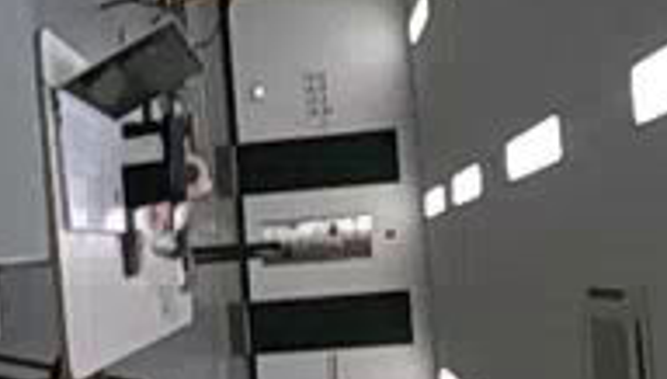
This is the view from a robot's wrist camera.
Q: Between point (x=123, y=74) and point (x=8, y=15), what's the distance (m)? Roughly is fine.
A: 0.76m.
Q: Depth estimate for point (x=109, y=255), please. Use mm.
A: 1476mm.
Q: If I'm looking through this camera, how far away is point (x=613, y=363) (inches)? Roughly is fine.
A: 167in.
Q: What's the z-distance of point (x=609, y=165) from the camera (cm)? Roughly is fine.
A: 415cm.
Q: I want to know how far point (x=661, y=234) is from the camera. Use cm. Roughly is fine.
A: 360cm.
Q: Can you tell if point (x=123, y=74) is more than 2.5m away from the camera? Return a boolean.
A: False
